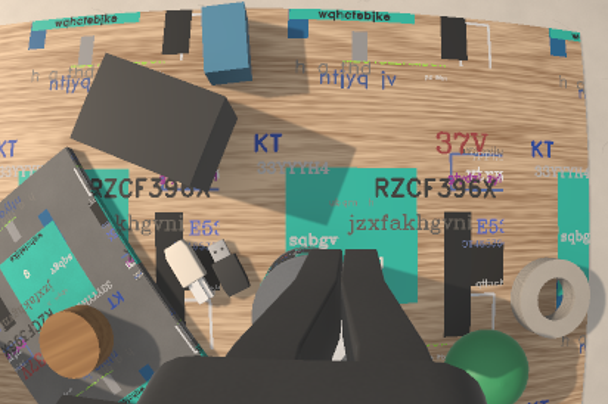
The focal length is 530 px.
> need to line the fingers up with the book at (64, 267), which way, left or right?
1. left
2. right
1.
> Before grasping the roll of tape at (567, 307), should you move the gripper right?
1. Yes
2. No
1.
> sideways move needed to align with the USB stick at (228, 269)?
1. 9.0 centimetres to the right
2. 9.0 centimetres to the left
2.
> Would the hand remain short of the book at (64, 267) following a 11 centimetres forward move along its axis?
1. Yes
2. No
1.
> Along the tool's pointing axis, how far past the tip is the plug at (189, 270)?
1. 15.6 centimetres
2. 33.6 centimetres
1.
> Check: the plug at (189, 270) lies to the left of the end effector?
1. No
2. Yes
2.
